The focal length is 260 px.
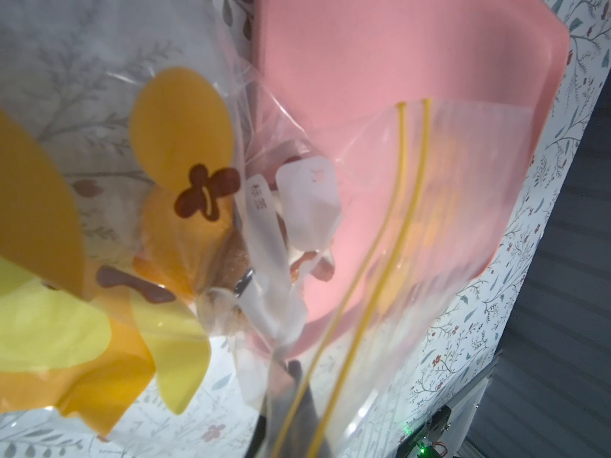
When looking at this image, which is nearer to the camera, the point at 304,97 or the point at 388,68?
the point at 304,97

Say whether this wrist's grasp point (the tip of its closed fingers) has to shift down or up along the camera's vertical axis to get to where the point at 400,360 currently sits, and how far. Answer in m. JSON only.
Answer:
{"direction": "down", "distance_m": 0.084}

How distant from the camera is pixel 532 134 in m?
0.268

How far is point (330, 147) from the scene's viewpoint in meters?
0.135

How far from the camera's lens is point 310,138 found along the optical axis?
0.124 metres

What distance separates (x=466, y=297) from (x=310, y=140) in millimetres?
319

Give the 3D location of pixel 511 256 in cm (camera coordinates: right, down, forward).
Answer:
(29.2, 3.7, 39.2)

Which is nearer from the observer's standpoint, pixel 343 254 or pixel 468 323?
pixel 343 254

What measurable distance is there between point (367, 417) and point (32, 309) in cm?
31.5

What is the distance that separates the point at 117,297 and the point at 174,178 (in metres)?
0.048

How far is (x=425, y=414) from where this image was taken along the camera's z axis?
40.8 centimetres

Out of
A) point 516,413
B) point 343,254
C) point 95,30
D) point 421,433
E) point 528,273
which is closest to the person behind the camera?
point 95,30

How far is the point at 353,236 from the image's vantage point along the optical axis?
6.80 inches

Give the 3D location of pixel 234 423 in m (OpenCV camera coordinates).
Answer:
(-0.047, 0.120, 0.165)

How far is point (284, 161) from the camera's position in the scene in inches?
4.66

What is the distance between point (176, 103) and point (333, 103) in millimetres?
72

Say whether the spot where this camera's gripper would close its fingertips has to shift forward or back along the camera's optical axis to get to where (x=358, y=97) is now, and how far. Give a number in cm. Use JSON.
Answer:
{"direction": "forward", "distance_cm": 3.8}

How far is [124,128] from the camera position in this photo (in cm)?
8.3

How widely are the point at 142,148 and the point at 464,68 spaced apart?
0.200 meters

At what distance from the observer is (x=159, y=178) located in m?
0.091

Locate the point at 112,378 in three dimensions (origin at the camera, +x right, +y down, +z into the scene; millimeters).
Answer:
(-83, 60, 104)

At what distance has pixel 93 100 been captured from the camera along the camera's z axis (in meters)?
0.076

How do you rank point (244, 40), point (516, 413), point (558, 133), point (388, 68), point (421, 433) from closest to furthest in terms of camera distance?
1. point (244, 40)
2. point (388, 68)
3. point (558, 133)
4. point (421, 433)
5. point (516, 413)

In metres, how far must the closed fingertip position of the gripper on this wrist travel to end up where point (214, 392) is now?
0.080

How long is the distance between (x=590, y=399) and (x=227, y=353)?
67.3 cm

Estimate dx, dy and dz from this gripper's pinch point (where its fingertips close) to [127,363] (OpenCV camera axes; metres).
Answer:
(-0.070, 0.004, 0.011)

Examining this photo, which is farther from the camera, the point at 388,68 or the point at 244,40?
the point at 388,68
